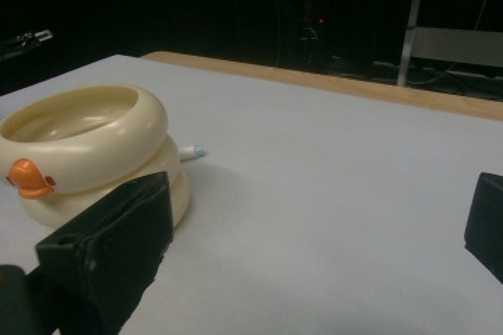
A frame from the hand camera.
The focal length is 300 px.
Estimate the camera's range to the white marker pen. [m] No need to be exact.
0.31
